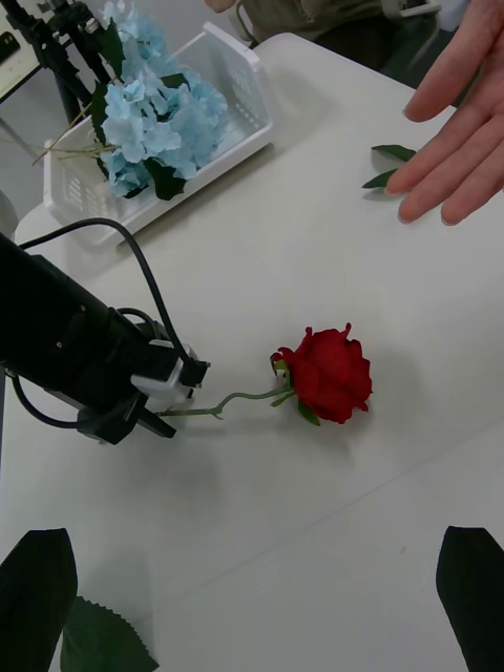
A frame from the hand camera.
The surface at x=369, y=572 or the surface at x=354, y=447: which one is nearer the camera? Tell me briefly. -> I'd say the surface at x=369, y=572.
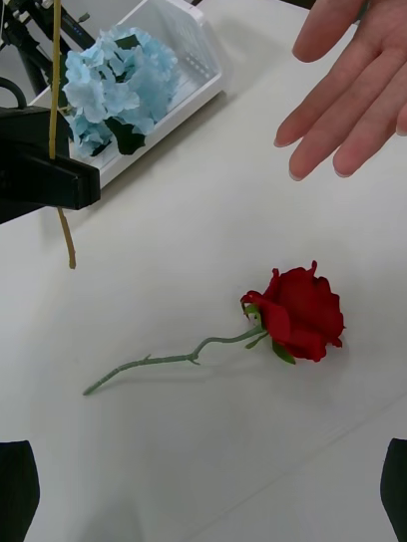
The surface at x=87, y=116 or the surface at x=114, y=529: which one is nearer the camera? Tell me briefly. -> I'd say the surface at x=114, y=529.
